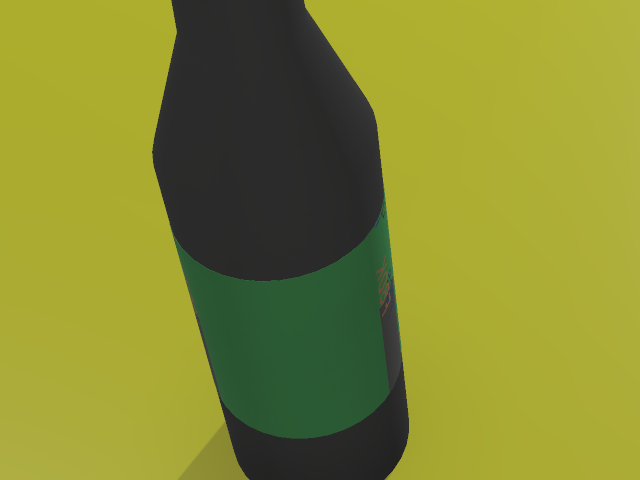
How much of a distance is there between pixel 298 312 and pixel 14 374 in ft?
0.539

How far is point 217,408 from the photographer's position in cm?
48.8

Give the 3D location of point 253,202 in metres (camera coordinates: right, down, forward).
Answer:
(-0.017, -0.009, 0.352)

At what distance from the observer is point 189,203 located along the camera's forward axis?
14.16 inches

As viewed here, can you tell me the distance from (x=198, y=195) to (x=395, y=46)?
26.2cm

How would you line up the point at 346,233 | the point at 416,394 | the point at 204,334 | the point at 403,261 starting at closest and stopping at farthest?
the point at 346,233, the point at 204,334, the point at 416,394, the point at 403,261

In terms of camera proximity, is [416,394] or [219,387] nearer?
[219,387]

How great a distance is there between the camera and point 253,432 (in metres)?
0.435

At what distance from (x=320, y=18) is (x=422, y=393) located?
0.204 metres

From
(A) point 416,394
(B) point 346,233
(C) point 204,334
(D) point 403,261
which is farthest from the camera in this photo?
(D) point 403,261

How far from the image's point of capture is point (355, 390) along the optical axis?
41.7cm

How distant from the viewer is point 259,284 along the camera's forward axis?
373 millimetres

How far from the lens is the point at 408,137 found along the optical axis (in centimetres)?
56.4

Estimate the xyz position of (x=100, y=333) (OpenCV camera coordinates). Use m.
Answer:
(-0.080, 0.034, 0.515)

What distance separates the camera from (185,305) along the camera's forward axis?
51.9 centimetres

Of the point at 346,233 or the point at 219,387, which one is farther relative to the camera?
the point at 219,387

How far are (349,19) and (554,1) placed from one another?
0.290 ft

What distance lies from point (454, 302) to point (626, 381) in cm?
6.8

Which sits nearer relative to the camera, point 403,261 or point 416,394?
point 416,394

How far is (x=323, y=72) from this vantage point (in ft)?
1.140

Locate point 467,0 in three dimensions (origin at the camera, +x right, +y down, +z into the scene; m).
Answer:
(0.064, -0.104, 0.615)

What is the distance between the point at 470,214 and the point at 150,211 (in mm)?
124

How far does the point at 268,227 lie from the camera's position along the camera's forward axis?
1.168 ft
